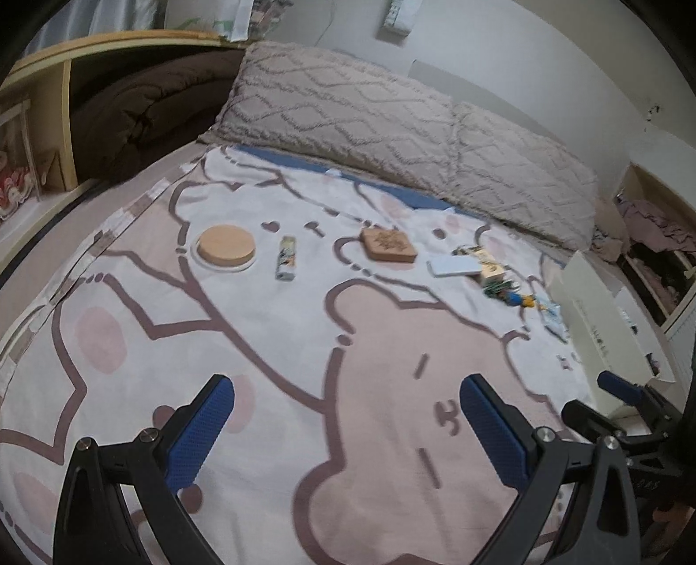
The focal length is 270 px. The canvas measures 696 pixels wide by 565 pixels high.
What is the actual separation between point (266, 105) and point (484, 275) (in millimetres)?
621

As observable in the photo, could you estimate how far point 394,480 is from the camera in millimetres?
160

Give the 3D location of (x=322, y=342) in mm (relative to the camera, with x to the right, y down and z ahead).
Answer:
(-23, 54, 242)

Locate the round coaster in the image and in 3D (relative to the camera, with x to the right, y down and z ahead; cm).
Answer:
(226, 244), at (-13.7, -4.5, 28.5)

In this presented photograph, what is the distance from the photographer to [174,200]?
0.305 m

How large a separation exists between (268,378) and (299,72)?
728 millimetres

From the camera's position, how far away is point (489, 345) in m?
0.295

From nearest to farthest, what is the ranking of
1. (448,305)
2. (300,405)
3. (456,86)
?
(300,405) < (448,305) < (456,86)

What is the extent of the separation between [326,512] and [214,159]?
0.515 meters

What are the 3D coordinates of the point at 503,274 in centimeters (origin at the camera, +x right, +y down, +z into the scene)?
(25.4, -1.6, 39.1)

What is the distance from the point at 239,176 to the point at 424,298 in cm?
35.7

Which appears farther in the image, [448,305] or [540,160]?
[540,160]

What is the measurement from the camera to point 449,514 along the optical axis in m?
0.141

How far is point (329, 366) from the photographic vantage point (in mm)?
224

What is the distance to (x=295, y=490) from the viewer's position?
0.139 meters

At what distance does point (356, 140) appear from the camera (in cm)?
61.0

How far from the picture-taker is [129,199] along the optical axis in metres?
0.324

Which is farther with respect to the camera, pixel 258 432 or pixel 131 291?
pixel 131 291
